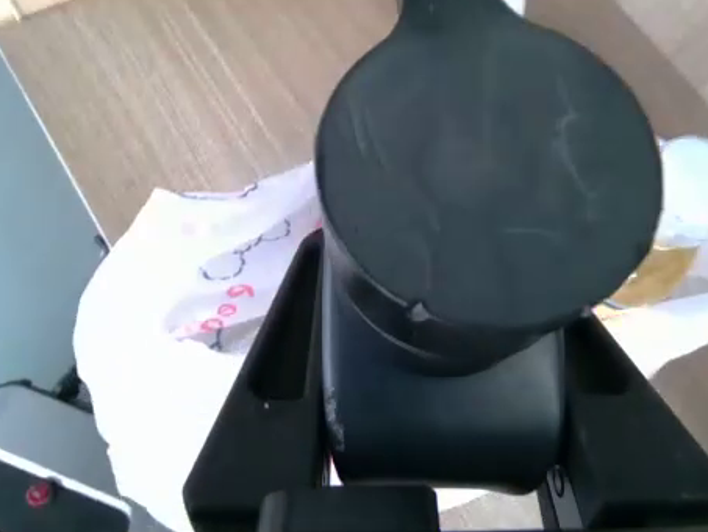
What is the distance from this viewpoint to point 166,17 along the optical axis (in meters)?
0.37

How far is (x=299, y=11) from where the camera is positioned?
386 millimetres

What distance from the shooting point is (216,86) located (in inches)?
14.09

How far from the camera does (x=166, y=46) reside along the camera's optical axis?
1.185 feet

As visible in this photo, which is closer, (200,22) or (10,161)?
(200,22)

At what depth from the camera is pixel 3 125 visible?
98.4 centimetres

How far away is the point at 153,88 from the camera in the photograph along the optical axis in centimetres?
35.1

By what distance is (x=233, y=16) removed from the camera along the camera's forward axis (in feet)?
1.23

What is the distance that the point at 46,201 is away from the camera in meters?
0.95

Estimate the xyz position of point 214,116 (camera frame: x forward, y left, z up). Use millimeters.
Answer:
(351, 96, 104)

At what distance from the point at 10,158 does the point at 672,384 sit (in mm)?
1113

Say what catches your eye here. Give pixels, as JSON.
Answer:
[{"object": "bag", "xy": [185, 304]}]

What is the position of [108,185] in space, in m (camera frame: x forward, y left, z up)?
(0.327, 0.158, 0.052)

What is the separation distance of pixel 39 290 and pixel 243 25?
75.1 cm

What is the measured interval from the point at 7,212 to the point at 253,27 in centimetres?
80.4

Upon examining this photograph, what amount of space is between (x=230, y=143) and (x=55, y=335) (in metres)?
0.76

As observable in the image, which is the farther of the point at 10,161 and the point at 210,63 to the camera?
the point at 10,161
